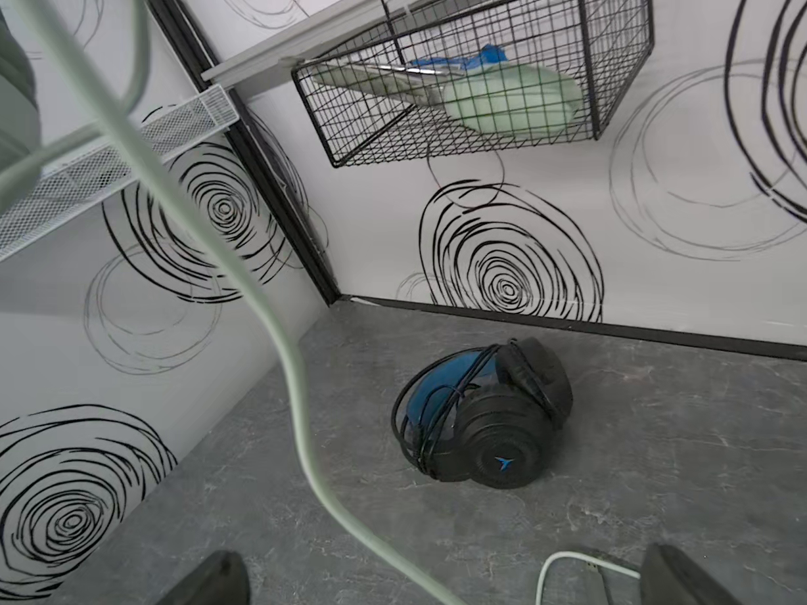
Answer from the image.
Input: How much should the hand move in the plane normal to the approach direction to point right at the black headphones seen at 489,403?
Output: Right by 4.9 cm / down by 17.2 cm.
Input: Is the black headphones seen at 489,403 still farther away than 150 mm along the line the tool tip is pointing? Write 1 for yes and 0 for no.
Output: 1
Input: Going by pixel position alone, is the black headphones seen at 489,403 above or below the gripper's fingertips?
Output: Above.
